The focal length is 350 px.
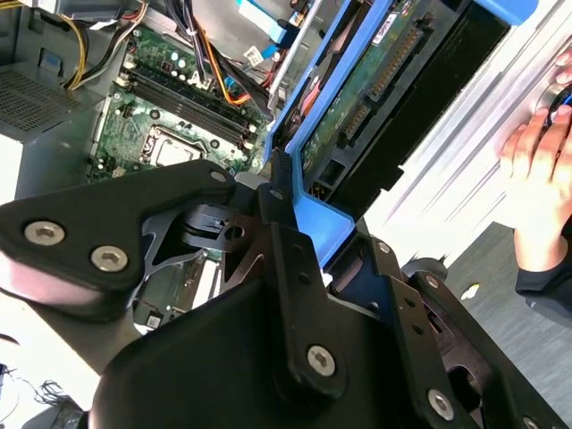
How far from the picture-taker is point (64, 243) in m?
0.07

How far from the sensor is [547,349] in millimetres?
1892

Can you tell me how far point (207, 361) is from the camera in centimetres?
6.1

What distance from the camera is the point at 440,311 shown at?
10.7 cm

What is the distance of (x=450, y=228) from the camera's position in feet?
1.66

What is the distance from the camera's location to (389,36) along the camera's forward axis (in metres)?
0.12

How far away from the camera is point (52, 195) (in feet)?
0.24

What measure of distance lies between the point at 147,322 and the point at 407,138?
0.34 metres

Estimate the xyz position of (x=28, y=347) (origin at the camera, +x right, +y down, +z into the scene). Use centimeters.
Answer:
(-4.8, 2.5, 6.6)

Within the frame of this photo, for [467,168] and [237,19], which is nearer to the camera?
[237,19]

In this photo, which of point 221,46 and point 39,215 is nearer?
point 39,215

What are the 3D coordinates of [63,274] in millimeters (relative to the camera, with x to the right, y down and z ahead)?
(-38, 11, 60)

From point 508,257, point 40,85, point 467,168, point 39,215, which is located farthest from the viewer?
point 508,257

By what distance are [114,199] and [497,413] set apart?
101 millimetres

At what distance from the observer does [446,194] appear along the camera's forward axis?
478mm

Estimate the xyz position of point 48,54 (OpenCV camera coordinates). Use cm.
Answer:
(-25.7, -17.2, 38.1)

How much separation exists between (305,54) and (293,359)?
0.37 meters

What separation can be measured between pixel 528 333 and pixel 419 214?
6.023 feet

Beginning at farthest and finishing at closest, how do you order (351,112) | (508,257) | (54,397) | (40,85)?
(54,397) → (508,257) → (40,85) → (351,112)

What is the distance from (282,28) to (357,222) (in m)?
0.12

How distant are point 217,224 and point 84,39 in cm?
33.9

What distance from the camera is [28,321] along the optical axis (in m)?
0.06

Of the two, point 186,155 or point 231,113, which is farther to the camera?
point 186,155
